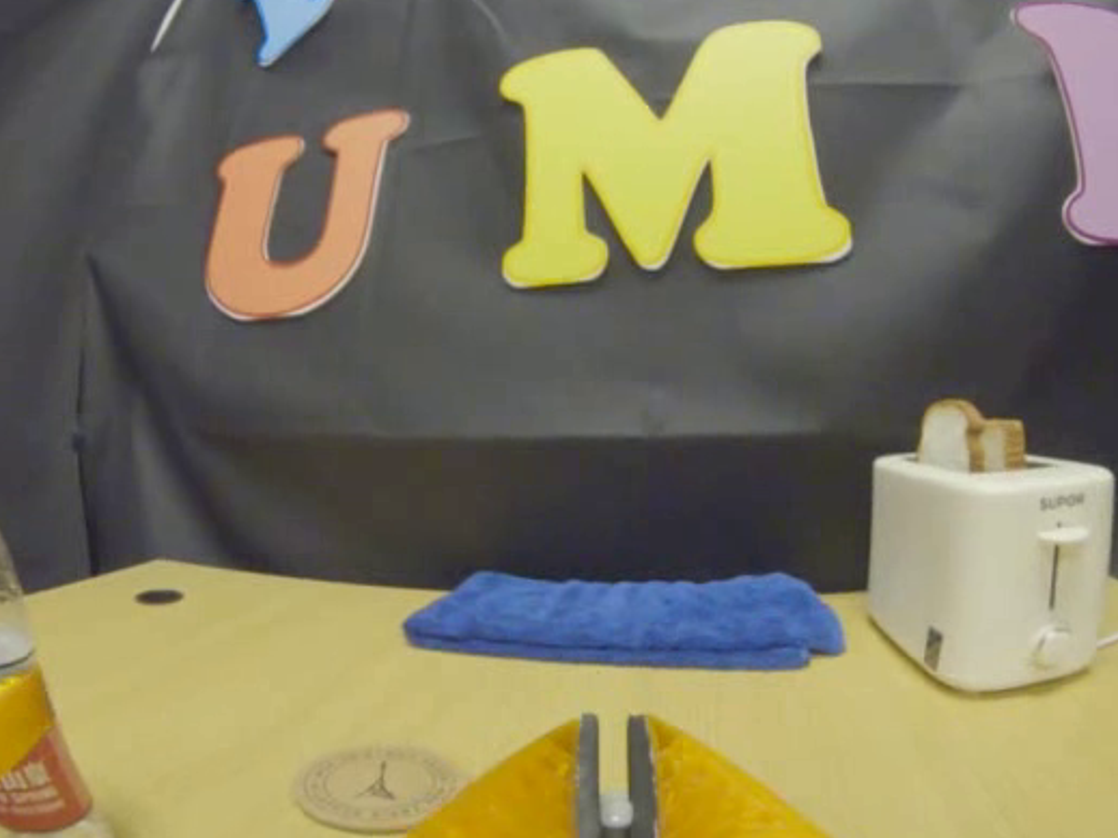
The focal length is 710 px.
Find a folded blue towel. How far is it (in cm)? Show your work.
Position in the image: (627, 619)
Edges: (406, 622), (839, 622)
Span in the image = 839 - 406 = 433 px
Real span ~ 36.7 cm
Distance = focal length * real span / span in the image = 710 * 36.7 / 433 = 60.2 cm
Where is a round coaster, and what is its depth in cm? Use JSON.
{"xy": [378, 787], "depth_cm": 31.8}
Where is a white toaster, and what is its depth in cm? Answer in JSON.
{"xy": [991, 571], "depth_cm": 39.9}
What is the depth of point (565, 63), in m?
0.70
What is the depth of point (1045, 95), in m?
0.53
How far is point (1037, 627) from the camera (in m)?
0.39
